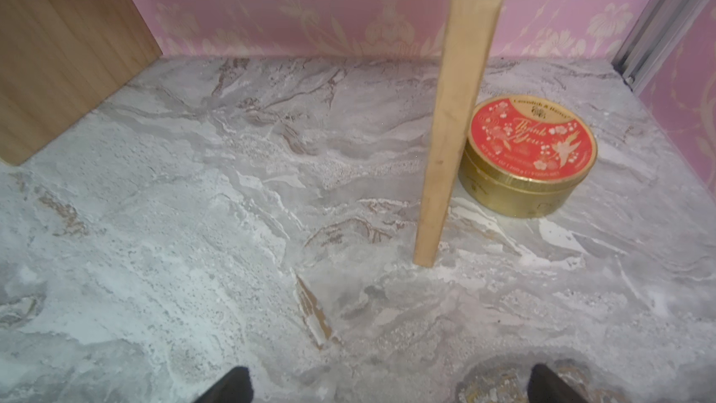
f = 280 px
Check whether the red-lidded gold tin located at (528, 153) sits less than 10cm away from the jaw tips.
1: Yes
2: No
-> 2
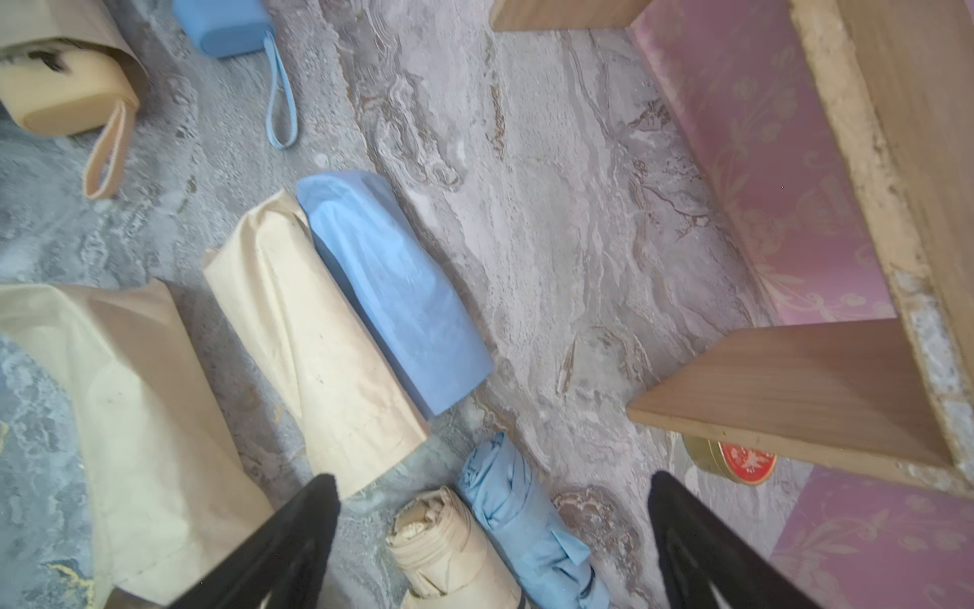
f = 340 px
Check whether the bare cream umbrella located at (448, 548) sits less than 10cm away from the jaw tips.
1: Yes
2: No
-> 2
